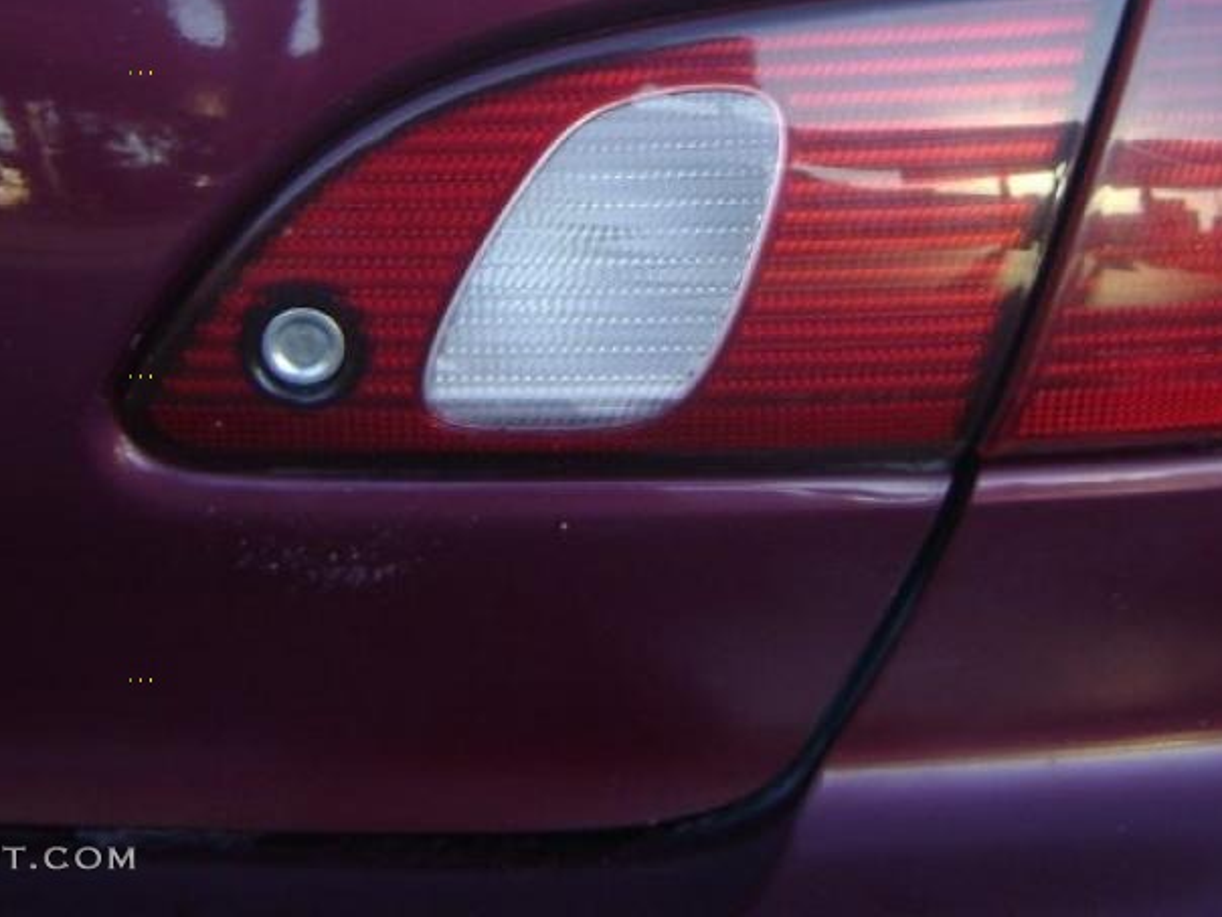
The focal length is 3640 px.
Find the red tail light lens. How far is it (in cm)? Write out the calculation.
Location: (652, 260)
Edges: (130, 393), (1075, 136)
Size in the image = √((1075 - 130)² + (393 - 136)²) = 979 px
Actual size ≈ 29.5 cm
Distance from the camera = focal length × actual size / size in the image = 3640 × 29.5 / 979 = 109.7 cm
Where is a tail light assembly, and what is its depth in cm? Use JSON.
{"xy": [935, 229], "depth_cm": 110.0}
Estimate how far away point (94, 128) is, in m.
1.072
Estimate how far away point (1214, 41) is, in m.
1.098
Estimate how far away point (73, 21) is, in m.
1.068
